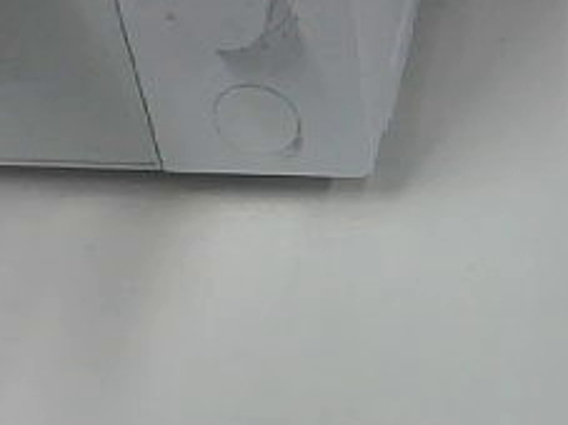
[INFO] the round button located at [256, 121] - width (m): 0.033
[INFO] the round button located at [256, 121] depth (from camera) (m): 0.497
